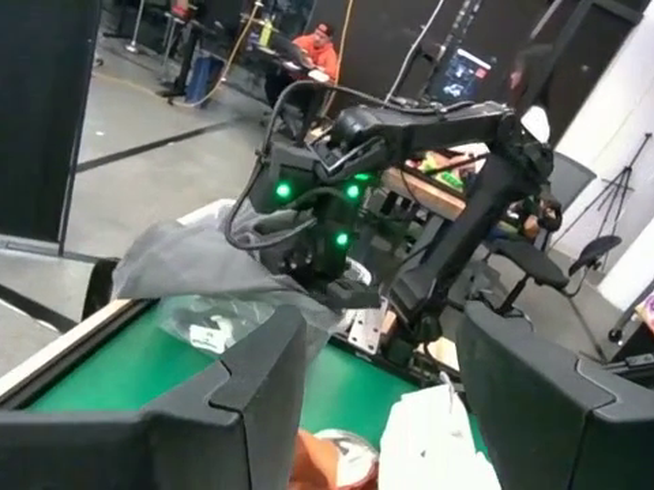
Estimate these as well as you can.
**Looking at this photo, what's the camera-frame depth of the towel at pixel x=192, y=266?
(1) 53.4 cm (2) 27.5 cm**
(1) 53.4 cm

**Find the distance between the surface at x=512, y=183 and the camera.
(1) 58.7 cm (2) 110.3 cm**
(1) 58.7 cm

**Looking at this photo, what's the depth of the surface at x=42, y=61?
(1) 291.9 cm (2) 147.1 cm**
(2) 147.1 cm

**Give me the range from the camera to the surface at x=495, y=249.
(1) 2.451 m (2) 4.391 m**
(1) 2.451 m

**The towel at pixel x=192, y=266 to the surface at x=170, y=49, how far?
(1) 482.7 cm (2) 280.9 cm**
(1) 482.7 cm

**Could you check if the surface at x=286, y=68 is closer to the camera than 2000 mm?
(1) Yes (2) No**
(2) No

